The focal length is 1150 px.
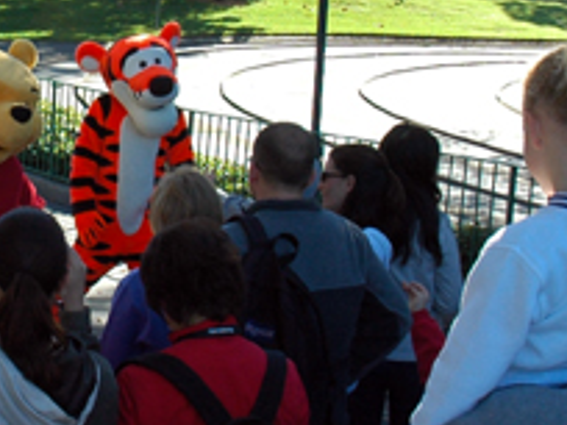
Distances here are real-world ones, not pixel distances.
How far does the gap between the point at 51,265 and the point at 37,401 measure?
1.47 feet

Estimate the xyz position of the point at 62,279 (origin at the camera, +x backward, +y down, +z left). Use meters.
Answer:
(-3.28, 0.19, 0.63)

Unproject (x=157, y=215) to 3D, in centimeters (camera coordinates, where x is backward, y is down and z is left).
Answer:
(-419, 1, 46)

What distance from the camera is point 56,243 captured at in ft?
10.7

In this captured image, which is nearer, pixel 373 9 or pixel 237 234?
pixel 237 234

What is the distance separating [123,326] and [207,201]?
646mm

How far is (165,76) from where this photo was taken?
6807 millimetres

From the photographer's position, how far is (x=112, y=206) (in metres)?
7.02

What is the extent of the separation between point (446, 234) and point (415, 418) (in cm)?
240

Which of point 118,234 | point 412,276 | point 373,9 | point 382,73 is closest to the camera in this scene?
point 412,276

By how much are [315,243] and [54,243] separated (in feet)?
3.47

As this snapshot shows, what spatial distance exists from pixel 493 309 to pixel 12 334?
1184 millimetres

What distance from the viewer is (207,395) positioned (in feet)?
10.4

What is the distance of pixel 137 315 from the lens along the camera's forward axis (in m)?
3.76

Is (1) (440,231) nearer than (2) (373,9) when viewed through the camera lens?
Yes

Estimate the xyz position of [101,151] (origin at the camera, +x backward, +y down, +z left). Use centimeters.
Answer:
(-705, -37, 112)

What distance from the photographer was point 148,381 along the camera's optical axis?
3.18m

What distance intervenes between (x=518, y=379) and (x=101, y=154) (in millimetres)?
4633

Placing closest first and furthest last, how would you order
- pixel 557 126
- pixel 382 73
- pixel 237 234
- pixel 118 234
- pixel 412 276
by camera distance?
pixel 557 126 < pixel 237 234 < pixel 412 276 < pixel 118 234 < pixel 382 73

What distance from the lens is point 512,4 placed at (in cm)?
5401

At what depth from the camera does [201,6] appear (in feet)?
131

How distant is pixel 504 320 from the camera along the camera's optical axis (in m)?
2.67

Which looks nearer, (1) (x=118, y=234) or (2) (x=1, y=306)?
(2) (x=1, y=306)
